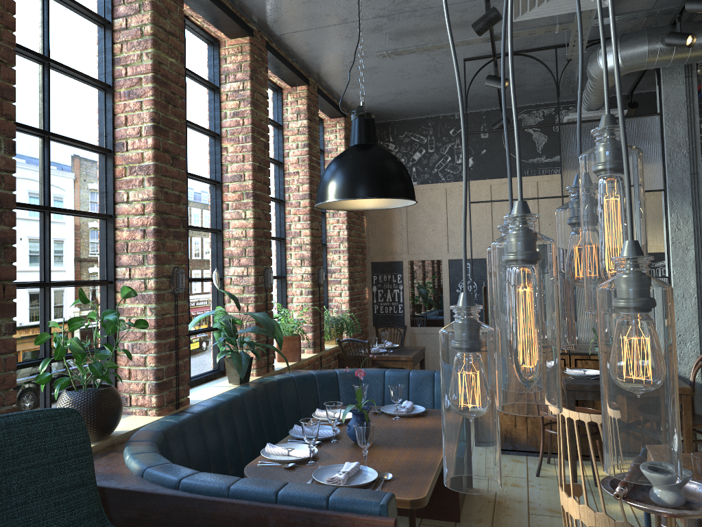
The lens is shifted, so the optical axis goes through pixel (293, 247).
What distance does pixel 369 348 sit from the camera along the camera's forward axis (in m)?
5.45

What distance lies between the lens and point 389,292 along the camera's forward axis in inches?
280

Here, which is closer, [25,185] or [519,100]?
[25,185]

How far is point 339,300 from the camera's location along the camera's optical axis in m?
6.49

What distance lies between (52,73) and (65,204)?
2.01 feet

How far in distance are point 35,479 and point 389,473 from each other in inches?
54.2

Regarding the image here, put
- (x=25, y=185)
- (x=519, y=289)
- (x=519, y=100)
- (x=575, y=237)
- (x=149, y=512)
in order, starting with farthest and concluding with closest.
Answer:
(x=519, y=100) → (x=25, y=185) → (x=149, y=512) → (x=575, y=237) → (x=519, y=289)

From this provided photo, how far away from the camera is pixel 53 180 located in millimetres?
2804

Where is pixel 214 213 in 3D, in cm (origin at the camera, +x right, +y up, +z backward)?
(-56, 24, -427)

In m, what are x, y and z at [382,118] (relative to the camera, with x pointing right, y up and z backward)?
(1.03, 1.52, -7.09)

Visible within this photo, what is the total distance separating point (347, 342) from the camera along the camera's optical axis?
18.3 ft

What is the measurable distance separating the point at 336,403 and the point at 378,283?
4139mm

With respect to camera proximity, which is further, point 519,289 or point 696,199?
point 696,199

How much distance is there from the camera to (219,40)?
14.3ft

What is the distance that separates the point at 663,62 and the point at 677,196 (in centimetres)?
103

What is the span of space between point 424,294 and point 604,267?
6.30 m

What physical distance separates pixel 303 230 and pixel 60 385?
3.12 metres

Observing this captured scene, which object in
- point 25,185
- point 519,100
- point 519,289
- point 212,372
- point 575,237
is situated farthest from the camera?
point 519,100

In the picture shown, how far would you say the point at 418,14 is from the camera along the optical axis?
4255 mm

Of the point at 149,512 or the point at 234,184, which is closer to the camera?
the point at 149,512

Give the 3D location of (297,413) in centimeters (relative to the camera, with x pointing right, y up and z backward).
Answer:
(3, -111, -406)

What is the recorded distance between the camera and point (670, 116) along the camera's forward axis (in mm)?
4580

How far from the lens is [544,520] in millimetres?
3629
